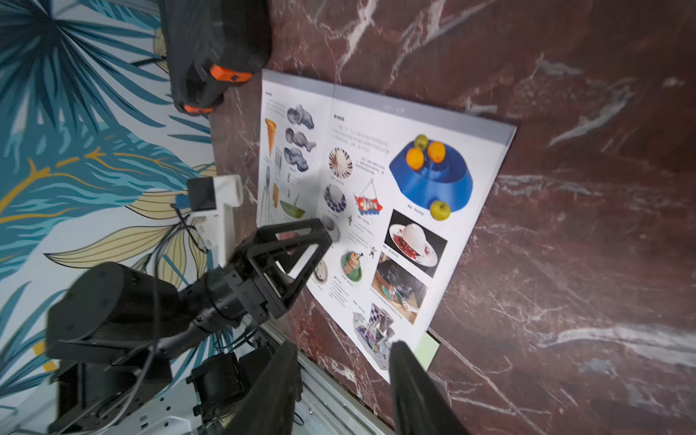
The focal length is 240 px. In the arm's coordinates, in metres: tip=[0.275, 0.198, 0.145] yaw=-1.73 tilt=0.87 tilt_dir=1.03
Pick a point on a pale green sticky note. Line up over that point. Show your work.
Pale green sticky note: at (429, 346)
Spot straight below the gripper: (478, 264)
Gap right in the picture ≈ -0.036 m
Gap up in the picture ≈ -0.086 m
Picture right, in the arm's axes = (cos(yaw), sin(yaw)) = (cos(-1.73), sin(-1.73)) = (-0.159, -0.987)
Picture up, in the arm's axes = (-sin(yaw), cos(yaw)) = (0.987, -0.159)
Move = gap right × picture right + gap up × picture up = -0.036 × (-0.159, -0.987) + (-0.086) × (0.987, -0.159) = (-0.079, 0.049) m
New position = tip + move = (0.275, 0.198) + (-0.079, 0.049) = (0.196, 0.247) m
Distance to move = √((-0.079)² + 0.049²) = 0.093 m
Lined up before moving (within 0.02 m)? 0.093 ≥ 0.02, so no
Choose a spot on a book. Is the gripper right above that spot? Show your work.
Book: at (388, 166)
Spot straight below the gripper: (478, 264)
Gap right in the picture ≈ -0.086 m
Gap up in the picture ≈ 0.068 m
Picture right, in the arm's axes = (cos(yaw), sin(yaw)) = (cos(-1.73), sin(-1.73)) = (-0.159, -0.987)
Picture up, in the arm's axes = (-sin(yaw), cos(yaw)) = (0.987, -0.159)
Move = gap right × picture right + gap up × picture up = -0.086 × (-0.159, -0.987) + 0.068 × (0.987, -0.159) = (0.081, 0.074) m
New position = tip + move = (0.275, 0.198) + (0.081, 0.074) = (0.356, 0.272) m
Distance to move = √(0.081² + 0.074²) = 0.110 m
Lined up (within 0.02 m)? 0.110 ≥ 0.02, so no
